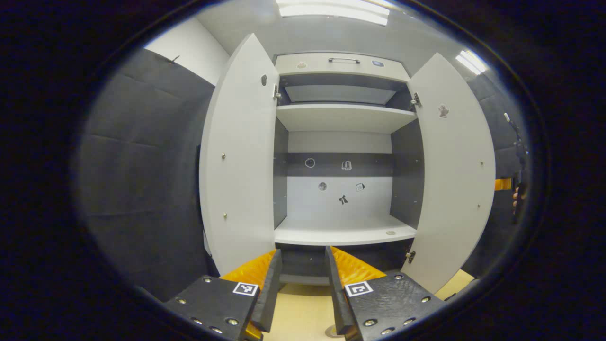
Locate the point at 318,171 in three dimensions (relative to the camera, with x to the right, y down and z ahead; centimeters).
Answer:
(7.4, -0.6, 70.8)

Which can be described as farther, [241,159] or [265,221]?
[265,221]

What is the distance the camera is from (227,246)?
0.200 metres

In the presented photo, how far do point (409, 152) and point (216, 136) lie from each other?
0.635m

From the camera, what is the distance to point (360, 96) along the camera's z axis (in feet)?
1.966

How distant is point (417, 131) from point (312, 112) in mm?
394

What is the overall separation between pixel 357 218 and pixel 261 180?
526 mm

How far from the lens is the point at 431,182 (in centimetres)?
33.7

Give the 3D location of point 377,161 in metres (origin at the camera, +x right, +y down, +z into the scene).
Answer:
(0.370, -0.060, 0.686)

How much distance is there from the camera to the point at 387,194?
0.681 metres

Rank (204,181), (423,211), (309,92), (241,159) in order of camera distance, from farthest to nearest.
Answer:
(309,92), (423,211), (241,159), (204,181)

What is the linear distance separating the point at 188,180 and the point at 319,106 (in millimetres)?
975

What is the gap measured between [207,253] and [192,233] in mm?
235

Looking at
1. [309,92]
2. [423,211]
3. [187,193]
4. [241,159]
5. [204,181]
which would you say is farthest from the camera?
[187,193]

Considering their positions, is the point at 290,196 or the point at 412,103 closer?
the point at 412,103

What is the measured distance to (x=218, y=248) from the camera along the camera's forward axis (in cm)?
17.7

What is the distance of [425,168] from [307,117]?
467mm

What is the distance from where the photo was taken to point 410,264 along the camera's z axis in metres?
0.324

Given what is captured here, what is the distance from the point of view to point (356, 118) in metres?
0.516

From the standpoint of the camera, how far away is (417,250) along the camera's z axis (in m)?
0.318

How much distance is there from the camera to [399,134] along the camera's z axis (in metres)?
0.571

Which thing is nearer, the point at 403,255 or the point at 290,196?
the point at 403,255

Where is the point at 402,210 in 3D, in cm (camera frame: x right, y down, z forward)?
(43.0, 18.6, 53.0)
